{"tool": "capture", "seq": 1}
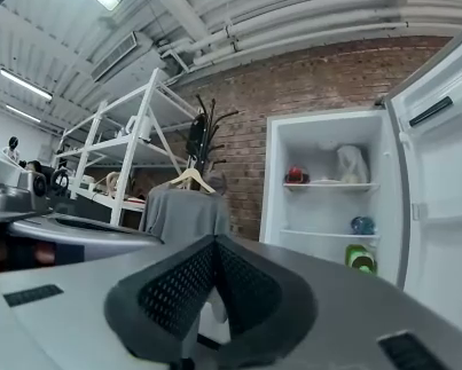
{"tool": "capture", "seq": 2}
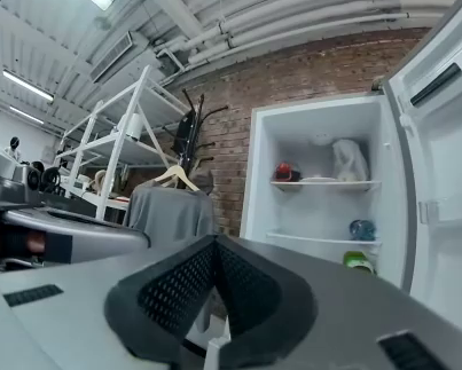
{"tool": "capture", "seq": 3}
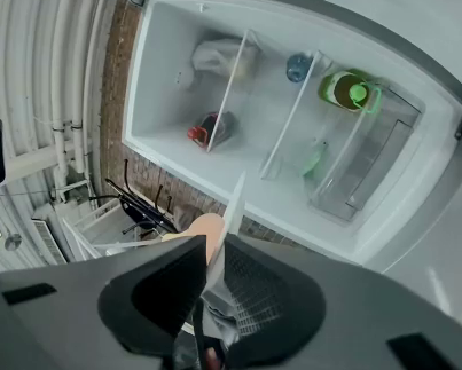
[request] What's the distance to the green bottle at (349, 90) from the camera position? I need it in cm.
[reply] 33.1 centimeters
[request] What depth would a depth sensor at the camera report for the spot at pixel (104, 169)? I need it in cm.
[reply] 158.7 centimeters
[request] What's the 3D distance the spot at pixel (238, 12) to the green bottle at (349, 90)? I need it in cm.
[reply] 31.9 centimeters
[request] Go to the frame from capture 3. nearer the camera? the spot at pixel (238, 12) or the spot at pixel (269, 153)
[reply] the spot at pixel (238, 12)
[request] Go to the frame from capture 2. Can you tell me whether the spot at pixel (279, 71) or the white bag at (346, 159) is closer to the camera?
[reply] the white bag at (346, 159)
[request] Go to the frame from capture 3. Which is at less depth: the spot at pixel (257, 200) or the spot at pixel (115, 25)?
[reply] the spot at pixel (257, 200)
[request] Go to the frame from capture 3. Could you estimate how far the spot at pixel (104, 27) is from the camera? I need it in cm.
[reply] 79.5 centimeters
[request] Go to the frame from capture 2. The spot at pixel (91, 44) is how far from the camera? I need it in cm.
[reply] 147.6 centimeters
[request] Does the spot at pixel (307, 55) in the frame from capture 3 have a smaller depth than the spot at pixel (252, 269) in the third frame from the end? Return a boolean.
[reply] false
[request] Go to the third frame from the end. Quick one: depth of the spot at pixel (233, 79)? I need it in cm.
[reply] 154.5 centimeters
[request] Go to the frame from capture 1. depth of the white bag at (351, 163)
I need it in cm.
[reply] 71.9 centimeters
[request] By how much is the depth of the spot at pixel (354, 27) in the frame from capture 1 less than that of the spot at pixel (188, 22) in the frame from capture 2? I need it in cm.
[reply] 30.4 centimeters
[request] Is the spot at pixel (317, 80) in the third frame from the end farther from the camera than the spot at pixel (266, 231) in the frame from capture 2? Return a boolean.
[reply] true
